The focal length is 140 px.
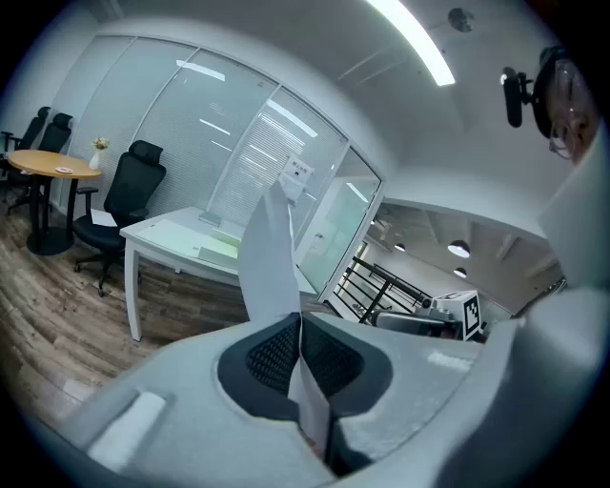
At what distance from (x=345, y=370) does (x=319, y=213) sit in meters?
1.891

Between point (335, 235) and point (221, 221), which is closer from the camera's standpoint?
point (221, 221)

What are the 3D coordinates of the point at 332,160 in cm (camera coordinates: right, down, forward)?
(36.3, -102.2, 164.8)

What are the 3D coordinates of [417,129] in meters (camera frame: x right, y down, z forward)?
(1.861, -1.833, 1.595)

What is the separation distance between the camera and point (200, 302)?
1.165m

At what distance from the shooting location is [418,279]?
4423 mm

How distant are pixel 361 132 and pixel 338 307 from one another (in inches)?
111.60

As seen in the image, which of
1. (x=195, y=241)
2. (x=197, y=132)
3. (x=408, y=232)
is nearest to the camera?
(x=195, y=241)

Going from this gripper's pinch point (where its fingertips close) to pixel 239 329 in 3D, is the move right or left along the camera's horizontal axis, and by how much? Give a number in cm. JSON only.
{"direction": "left", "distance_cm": 4.7}

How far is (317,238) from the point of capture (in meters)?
2.009

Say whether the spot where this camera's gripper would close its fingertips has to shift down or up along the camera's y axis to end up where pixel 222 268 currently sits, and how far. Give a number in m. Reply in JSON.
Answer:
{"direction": "down", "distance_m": 0.058}

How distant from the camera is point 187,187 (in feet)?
3.728

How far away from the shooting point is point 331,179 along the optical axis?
5.601 ft

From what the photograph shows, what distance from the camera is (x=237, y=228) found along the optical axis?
1.329 metres

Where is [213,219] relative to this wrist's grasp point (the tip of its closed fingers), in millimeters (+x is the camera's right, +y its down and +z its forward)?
(-756, -237, 963)

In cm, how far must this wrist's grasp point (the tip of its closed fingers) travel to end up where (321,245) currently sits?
199.0

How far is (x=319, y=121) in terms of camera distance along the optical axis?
142.8 centimetres

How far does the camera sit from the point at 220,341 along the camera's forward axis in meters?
0.061

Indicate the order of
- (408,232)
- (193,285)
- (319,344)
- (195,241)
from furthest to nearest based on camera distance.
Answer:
(408,232)
(193,285)
(195,241)
(319,344)

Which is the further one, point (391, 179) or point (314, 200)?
point (391, 179)

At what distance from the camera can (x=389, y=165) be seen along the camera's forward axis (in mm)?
2020

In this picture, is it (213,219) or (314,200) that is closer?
(213,219)

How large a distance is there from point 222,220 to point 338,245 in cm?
163.9

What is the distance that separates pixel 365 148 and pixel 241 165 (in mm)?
1689

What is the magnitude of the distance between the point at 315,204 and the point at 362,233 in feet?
3.188

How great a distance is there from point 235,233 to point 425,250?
236.32 inches

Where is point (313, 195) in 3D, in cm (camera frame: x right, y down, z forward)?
(11.9, -56.0, 169.9)
